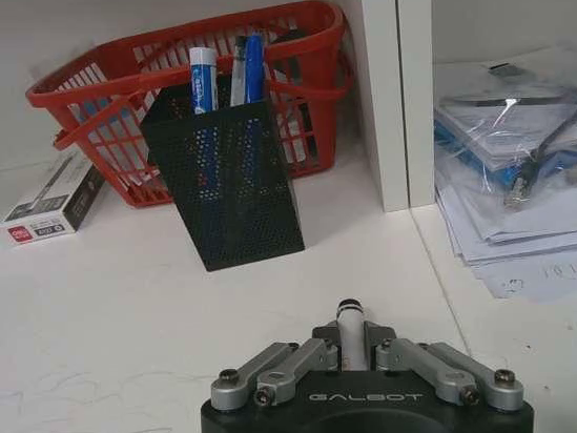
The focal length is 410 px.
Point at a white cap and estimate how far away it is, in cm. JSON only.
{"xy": [200, 54], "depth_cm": 25.6}
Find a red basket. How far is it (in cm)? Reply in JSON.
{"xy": [99, 96], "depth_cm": 28.8}
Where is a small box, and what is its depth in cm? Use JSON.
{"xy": [53, 210], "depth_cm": 35.2}
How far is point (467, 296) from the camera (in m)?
0.234
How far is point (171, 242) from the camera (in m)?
0.327
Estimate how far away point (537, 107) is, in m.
0.280
